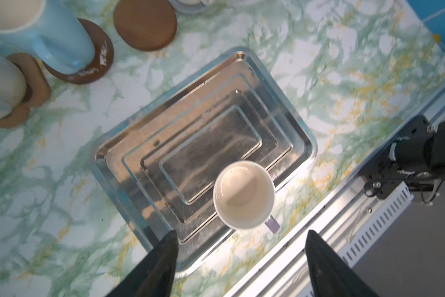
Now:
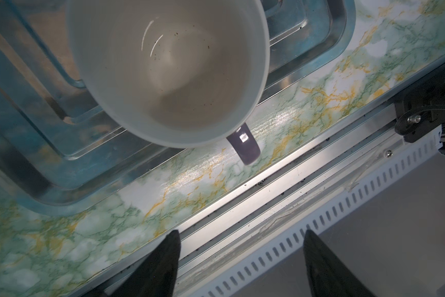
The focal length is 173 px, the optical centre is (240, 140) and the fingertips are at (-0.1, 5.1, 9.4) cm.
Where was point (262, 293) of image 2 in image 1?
out of view
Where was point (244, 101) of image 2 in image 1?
[269, 198]
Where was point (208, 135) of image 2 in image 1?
[255, 222]
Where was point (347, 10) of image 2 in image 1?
[310, 140]
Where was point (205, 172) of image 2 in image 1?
[251, 241]
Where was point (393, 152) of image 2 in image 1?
[373, 209]
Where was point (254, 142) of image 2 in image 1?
[276, 219]
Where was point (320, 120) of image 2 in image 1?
[314, 196]
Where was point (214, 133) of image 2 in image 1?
[257, 221]
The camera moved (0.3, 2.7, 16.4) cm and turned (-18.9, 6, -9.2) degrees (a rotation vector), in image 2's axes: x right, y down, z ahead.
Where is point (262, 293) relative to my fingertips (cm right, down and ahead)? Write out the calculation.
Match in image 1: out of view, so can't triangulate
Depth ~ 24.5 cm
Right of the camera ~ 3.0 cm
Down from the camera ~ 20.4 cm
From the fingertips = (right, down, depth) - fingertips = (3.0, 20.4, 24.5) - (-0.1, 5.1, 9.4) = (3.1, 15.3, 15.1) cm
Is that point where the fingertips would close? no
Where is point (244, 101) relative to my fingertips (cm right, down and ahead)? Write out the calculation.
Match in image 1: (269, 198)
Lens distortion: small, but non-square pixels can throw off triangulation
Depth ~ 9.9 cm
Right of the camera = (x - centre x) * depth / focal length = (244 - 240) * 9.9 / 173 = 0.2 cm
Down from the camera = (y - centre y) * depth / focal length = (101 - 140) * 9.9 / 173 = -2.2 cm
From the fingertips = (right, down, depth) - fingertips = (0.2, -2.2, 9.9) - (-0.1, 5.1, 9.4) = (0.3, -7.3, 0.5) cm
Is that point where the fingertips would close? no
